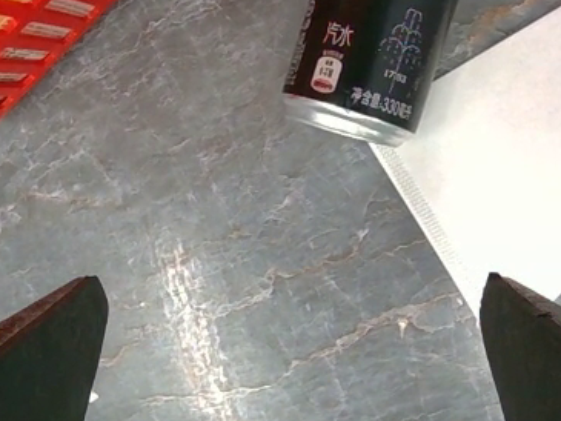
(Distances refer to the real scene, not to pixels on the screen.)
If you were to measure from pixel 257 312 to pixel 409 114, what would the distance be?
12.1 centimetres

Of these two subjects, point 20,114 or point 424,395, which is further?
point 20,114

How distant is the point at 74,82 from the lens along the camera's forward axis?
323 mm

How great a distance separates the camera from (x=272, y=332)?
1.027 ft

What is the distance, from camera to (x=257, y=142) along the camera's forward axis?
1.015 feet

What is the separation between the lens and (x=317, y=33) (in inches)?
9.87

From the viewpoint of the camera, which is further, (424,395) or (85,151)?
(85,151)

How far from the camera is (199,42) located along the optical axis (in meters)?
0.31

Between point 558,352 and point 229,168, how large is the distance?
22.3 cm

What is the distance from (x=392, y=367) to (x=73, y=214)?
170 mm

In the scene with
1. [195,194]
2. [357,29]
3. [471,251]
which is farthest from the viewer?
[195,194]

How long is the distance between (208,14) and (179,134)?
5.7 centimetres

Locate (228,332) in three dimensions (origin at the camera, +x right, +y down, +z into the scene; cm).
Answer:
(-2.5, 5.8, 31.7)

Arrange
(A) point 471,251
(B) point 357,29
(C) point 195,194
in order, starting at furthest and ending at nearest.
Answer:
(C) point 195,194 > (A) point 471,251 > (B) point 357,29

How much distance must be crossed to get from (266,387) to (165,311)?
0.201ft

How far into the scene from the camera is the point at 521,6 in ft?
0.94

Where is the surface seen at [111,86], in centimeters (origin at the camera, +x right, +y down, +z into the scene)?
(-8.1, -5.9, 32.0)

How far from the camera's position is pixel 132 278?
1.062 ft

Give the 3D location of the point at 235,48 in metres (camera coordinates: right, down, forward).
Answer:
(-0.020, -0.075, 0.309)

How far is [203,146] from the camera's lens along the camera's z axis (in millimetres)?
314

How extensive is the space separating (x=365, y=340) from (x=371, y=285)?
0.086 feet

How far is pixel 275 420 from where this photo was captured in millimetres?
315
